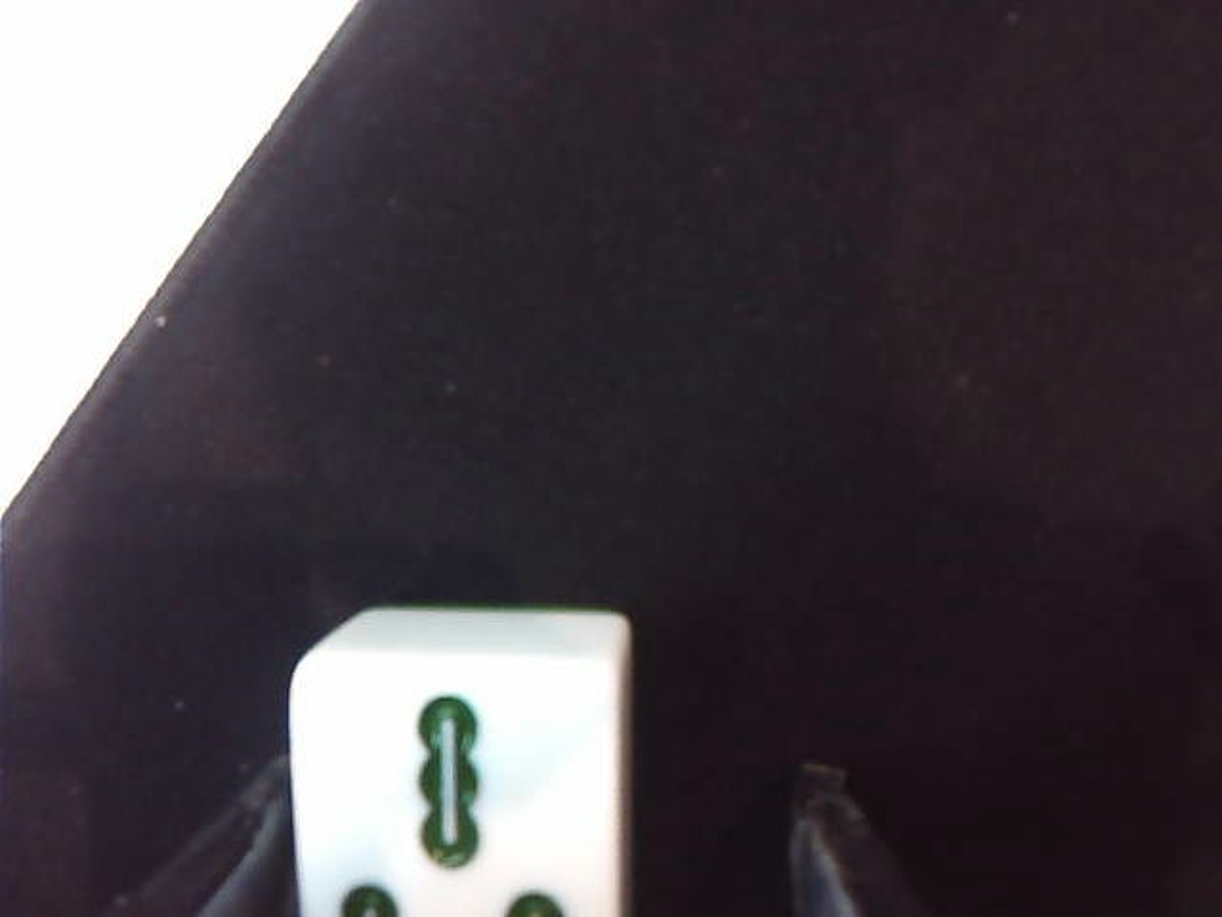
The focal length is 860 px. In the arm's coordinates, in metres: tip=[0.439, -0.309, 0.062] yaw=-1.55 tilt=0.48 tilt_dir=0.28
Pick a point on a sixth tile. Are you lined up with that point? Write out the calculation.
Sixth tile: pixel (461, 767)
Where the gripper would land: (542, 808)
Error right in the picture: about -0.006 m
Error up in the picture: about 0.008 m
Picture right, in the arm's axes = (cos(yaw), sin(yaw)) = (cos(-1.55), sin(-1.55)) = (0.021, -1.000)
Picture up, in the arm's axes = (-sin(yaw), cos(yaw)) = (1.000, 0.021)
Move = error right * picture right + error up * picture up = -0.006 * (0.021, -1.000) + 0.008 * (1.000, 0.021) = (0.008, 0.006) m
Target = tip + move = (0.439, -0.309) + (0.008, 0.006) = (0.447, -0.303) m
Distance to move = sqrt(0.008^2 + 0.006^2) = 0.010 m
Lined up (within 0.02 m)? 0.010 < 0.02, so yes
